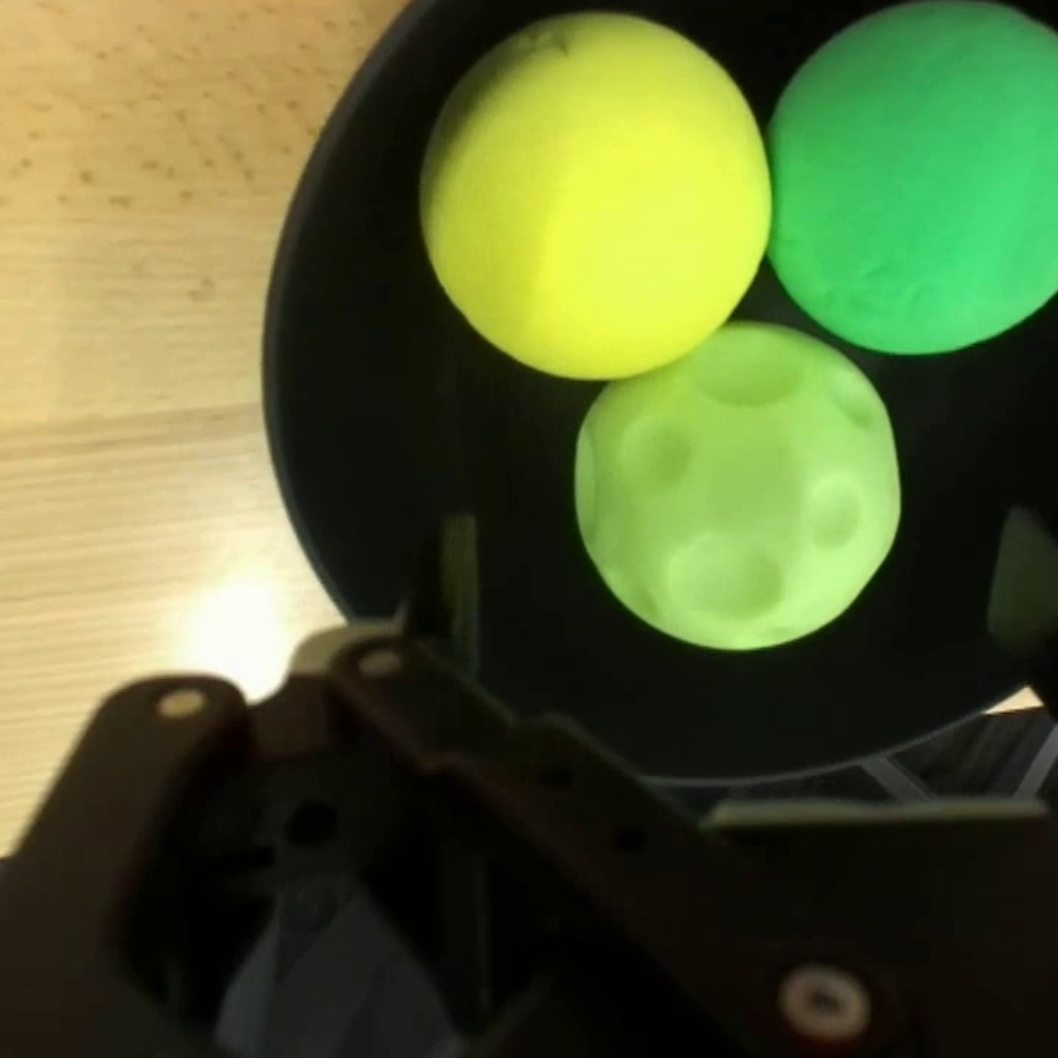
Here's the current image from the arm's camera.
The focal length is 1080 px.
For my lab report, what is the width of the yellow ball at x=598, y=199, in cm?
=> 5.8 centimetres
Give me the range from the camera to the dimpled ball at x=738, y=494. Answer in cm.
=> 19.0 centimetres
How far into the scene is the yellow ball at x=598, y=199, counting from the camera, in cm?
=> 16.7 centimetres
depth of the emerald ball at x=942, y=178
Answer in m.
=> 0.172 metres
